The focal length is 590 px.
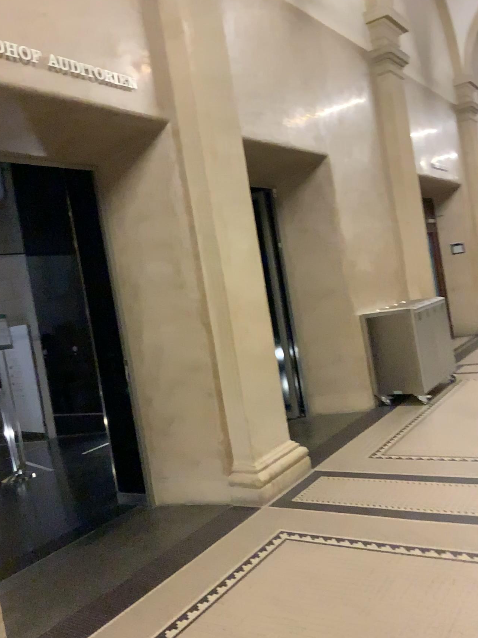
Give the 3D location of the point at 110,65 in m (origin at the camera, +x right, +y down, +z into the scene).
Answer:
(-0.81, -1.60, 3.69)

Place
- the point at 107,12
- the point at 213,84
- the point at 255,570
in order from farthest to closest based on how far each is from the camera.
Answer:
1. the point at 213,84
2. the point at 107,12
3. the point at 255,570

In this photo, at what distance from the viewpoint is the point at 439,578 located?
280cm

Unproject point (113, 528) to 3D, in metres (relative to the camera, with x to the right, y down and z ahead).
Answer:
(-0.86, 1.42, 4.08)

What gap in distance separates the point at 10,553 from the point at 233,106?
3448 mm

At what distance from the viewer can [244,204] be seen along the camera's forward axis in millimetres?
4432

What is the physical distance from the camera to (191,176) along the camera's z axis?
4161 mm

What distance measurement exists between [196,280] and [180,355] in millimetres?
557

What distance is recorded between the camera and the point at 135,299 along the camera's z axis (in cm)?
434

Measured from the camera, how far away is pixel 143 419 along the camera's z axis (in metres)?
4.40

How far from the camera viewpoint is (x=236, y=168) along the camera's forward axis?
4362 mm

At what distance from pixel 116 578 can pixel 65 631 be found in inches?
19.5

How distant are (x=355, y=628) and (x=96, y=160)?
331 cm

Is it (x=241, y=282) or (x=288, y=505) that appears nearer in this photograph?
(x=288, y=505)

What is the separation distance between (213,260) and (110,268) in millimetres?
787

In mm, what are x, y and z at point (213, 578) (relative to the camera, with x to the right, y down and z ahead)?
(-133, 1350, 3135)

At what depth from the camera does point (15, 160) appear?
3668 millimetres

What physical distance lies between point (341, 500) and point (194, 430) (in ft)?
3.71

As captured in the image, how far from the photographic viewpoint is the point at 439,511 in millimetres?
3541

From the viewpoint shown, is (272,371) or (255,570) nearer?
(255,570)

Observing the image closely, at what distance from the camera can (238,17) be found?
4.86 meters

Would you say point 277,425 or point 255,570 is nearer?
point 255,570

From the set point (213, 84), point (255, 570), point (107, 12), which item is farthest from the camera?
point (213, 84)
